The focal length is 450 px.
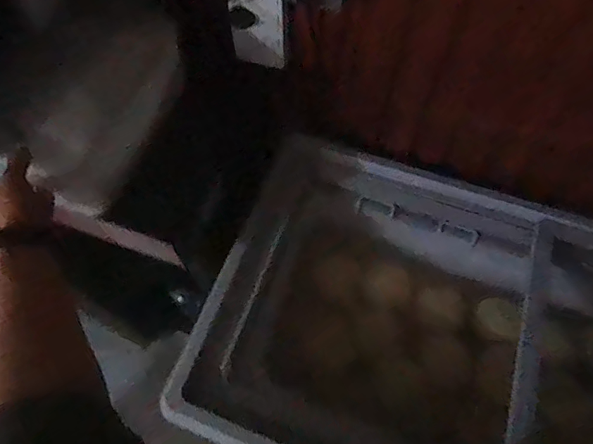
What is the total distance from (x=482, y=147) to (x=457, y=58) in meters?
0.19

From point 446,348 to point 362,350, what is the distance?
0.17 meters

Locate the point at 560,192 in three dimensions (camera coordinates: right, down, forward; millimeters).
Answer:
(466, -53, 790)

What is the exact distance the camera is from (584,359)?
82.7cm

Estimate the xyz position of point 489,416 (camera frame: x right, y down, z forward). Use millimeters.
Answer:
(364, 364, 865)

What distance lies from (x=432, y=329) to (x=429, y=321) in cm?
1.7

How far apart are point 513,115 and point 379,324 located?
460 mm

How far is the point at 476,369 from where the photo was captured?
885 mm

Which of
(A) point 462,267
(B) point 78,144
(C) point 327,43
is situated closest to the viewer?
(B) point 78,144

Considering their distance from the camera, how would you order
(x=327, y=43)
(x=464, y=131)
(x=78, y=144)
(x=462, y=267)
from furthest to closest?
(x=462, y=267) > (x=464, y=131) > (x=327, y=43) > (x=78, y=144)

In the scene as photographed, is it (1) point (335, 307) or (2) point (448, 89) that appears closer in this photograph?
(2) point (448, 89)

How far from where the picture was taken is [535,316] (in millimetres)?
858

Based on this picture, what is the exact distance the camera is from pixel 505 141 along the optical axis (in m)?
0.79

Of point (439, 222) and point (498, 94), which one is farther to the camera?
point (439, 222)

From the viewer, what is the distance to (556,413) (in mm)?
848

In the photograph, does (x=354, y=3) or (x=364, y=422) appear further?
(x=364, y=422)

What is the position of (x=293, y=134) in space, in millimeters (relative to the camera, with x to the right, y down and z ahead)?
(-6, -162, 819)

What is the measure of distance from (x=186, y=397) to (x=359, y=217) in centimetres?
45.4

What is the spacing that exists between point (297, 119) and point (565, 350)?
651mm

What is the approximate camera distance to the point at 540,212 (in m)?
0.80

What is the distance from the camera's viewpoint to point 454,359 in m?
0.89

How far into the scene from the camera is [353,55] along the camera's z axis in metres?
0.71

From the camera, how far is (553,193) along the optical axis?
797 mm
